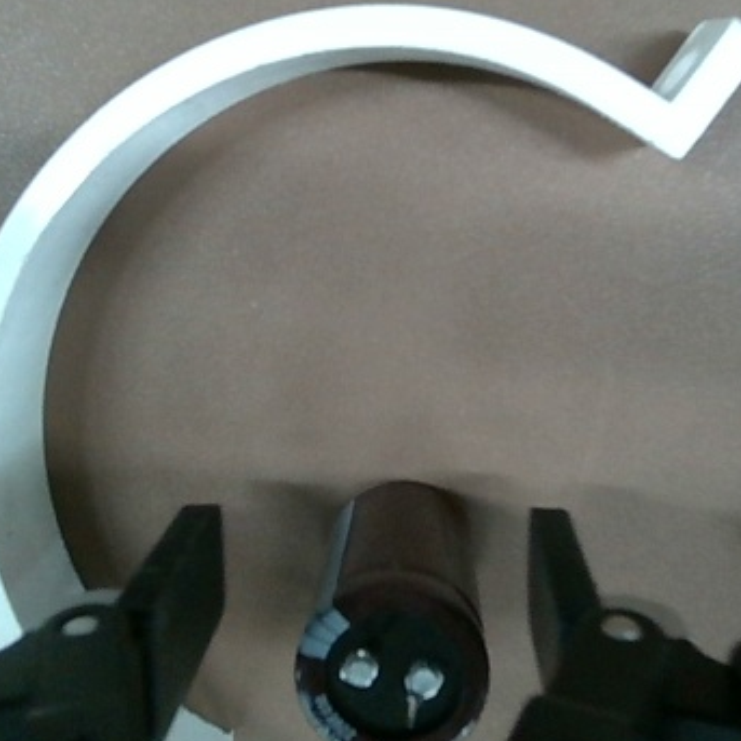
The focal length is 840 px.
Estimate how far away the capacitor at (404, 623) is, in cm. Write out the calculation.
Physical span ≈ 2.6 cm
Opposite edges: (319, 598), (485, 647)
Span in pixels = sqrt((485 - 319)^2 + (647 - 598)^2) = 173 px
Distance = focal length * physical span / span in pixels = 840 * 2.6 / 173 = 12.6 cm
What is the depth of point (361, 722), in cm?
12.3
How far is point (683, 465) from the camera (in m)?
0.17
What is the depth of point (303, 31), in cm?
13.8
